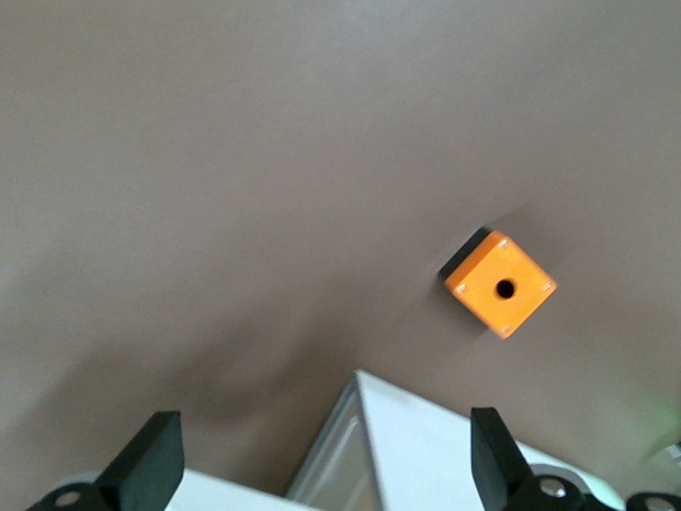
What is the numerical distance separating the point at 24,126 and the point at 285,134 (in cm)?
24.8

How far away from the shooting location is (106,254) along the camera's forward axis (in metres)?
0.510

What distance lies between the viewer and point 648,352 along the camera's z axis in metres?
0.574

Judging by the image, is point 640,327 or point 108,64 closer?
point 108,64

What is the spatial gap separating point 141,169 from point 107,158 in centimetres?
3.4

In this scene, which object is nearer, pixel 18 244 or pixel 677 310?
pixel 18 244

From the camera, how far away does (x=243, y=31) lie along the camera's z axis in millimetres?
463

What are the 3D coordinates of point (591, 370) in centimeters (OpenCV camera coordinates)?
(29.8, 13.7, 57.5)

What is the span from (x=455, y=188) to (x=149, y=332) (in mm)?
359

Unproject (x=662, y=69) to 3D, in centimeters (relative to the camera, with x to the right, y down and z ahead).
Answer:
(33.6, -19.4, 49.0)

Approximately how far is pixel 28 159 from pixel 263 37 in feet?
0.844

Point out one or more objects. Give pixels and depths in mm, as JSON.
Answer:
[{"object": "cabinet", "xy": [432, 467], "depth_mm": 427}]

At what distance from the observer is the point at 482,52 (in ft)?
1.567

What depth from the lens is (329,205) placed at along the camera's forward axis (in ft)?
1.669

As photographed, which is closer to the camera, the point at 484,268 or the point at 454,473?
the point at 454,473

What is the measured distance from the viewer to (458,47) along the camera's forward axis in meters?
0.475

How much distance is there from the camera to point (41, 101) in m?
0.470

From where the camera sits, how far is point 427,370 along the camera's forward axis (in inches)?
22.08
